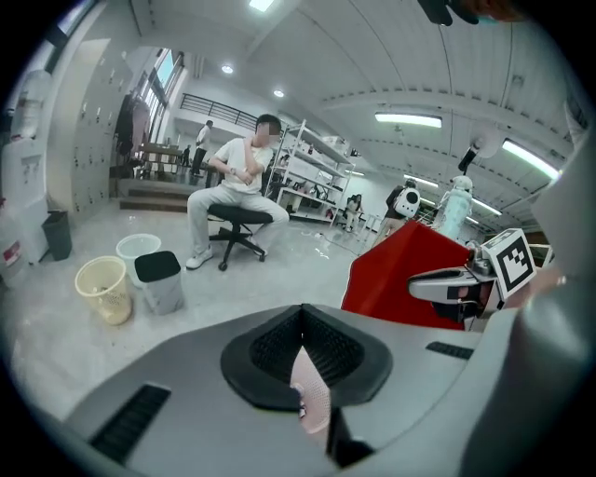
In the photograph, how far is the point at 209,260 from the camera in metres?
1.050

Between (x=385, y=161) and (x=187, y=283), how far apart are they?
20.837ft

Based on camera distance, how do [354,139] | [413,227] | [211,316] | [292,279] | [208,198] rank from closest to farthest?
[413,227]
[211,316]
[208,198]
[292,279]
[354,139]

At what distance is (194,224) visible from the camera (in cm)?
87.6

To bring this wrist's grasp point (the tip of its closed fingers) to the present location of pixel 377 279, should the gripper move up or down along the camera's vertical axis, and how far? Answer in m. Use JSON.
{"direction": "down", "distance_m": 0.065}

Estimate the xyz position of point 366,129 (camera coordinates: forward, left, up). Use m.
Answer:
(3.002, -1.787, 2.854)

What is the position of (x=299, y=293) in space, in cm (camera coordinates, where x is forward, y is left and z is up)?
(106.7, 0.0, -46.2)

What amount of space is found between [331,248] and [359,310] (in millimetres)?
1970

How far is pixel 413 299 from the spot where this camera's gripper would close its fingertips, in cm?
35.0

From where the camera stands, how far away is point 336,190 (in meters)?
3.495

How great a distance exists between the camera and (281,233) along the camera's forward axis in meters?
2.198

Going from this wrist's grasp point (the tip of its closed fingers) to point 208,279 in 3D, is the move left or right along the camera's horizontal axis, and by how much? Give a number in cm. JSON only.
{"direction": "left", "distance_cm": 65.3}

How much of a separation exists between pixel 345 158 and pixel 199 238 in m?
3.556

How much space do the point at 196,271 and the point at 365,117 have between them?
4.143 metres

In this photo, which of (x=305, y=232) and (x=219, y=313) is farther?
(x=305, y=232)

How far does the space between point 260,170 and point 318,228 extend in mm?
2388

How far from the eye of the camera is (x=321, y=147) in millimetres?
2938

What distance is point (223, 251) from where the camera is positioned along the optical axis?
4.060 feet

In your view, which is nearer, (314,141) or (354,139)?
(314,141)

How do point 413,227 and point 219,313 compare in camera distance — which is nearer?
point 413,227

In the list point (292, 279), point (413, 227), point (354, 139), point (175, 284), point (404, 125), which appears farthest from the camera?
point (354, 139)

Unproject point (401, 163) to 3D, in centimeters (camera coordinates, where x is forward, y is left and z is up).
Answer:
(397.6, -360.3, 255.1)

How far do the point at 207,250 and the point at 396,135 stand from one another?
4.426m

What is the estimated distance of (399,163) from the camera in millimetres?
4073

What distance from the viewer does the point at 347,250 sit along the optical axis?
2515 millimetres

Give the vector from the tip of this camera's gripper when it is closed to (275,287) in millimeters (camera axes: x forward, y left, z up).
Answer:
(934, 196, -347)

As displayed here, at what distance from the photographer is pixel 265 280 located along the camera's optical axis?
1.080 m
